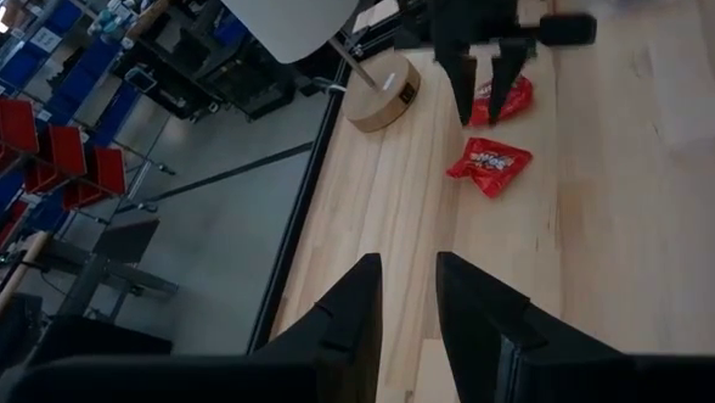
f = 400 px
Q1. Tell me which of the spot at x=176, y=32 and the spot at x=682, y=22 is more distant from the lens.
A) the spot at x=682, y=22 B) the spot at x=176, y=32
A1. B

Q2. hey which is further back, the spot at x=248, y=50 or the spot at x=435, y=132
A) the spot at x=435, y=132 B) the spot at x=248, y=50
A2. B

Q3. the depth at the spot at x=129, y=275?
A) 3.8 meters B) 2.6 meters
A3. B

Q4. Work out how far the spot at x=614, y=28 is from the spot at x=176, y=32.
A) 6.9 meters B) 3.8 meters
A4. B

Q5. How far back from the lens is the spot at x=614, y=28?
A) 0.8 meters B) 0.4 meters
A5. B

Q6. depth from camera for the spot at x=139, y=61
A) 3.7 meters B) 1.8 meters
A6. A

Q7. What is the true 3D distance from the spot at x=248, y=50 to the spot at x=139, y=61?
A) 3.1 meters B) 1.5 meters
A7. B

